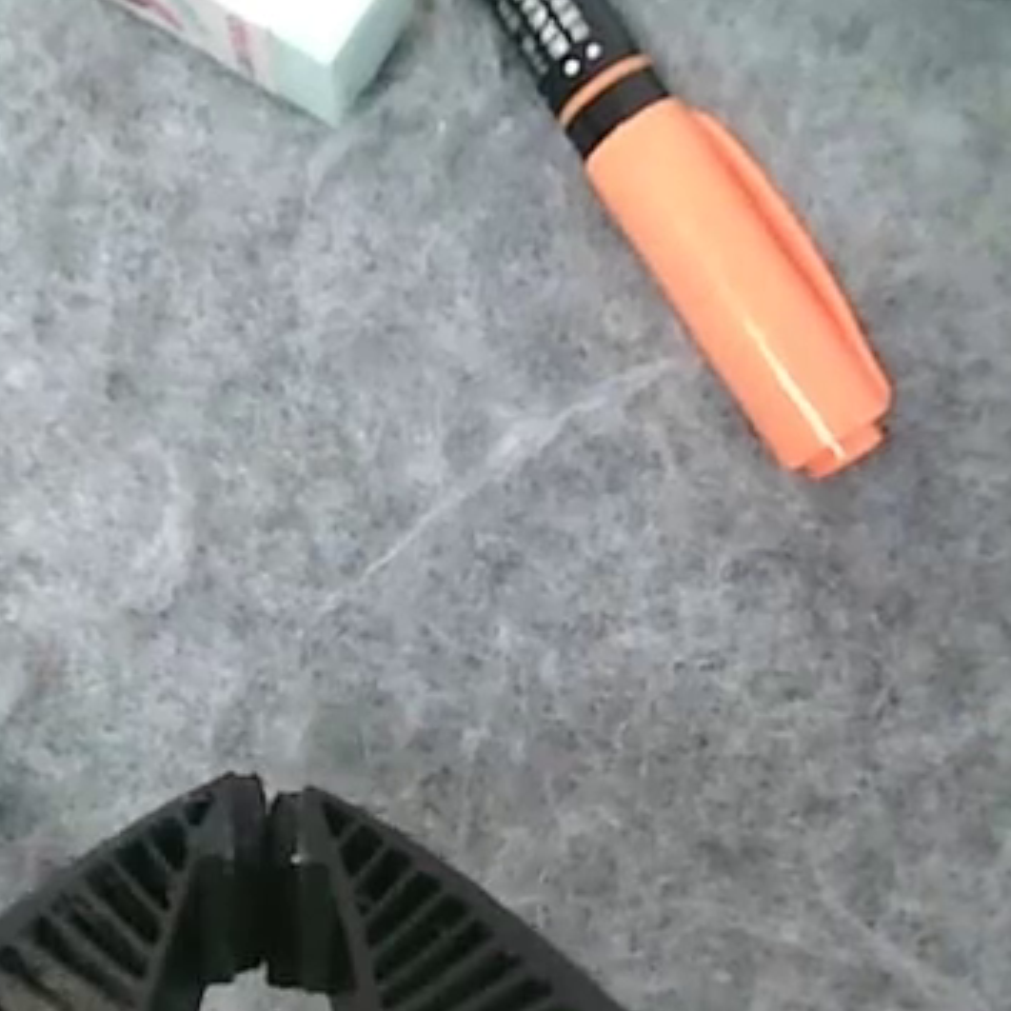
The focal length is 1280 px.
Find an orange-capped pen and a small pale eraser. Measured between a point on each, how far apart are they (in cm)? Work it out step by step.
Orange-capped pen: at (706, 221), depth ≈ 13.8 cm
Small pale eraser: at (301, 7), depth ≈ 13.8 cm
Gap across the image ≈ 4.9 cm
Depth gap = 13.8 - 13.8 = 0.0 cm
Distance = √(gap across the image² + depth gap²) = √(4.9² + 0.0²) = 4.9 cm
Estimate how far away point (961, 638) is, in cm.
14.3
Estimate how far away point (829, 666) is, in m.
0.14
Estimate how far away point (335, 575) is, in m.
0.14
